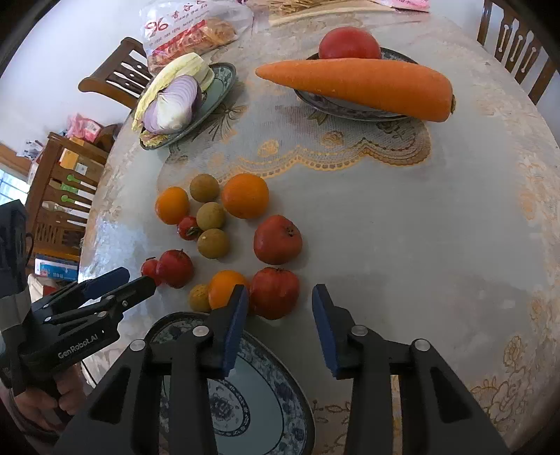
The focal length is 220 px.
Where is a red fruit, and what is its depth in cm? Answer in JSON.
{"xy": [275, 292], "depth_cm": 12.4}
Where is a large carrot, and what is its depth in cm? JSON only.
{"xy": [357, 84], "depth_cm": 12.1}
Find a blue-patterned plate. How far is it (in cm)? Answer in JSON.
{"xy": [266, 385], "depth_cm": 12.7}
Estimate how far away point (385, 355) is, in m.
0.062
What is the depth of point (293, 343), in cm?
13.8
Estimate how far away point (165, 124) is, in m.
0.207
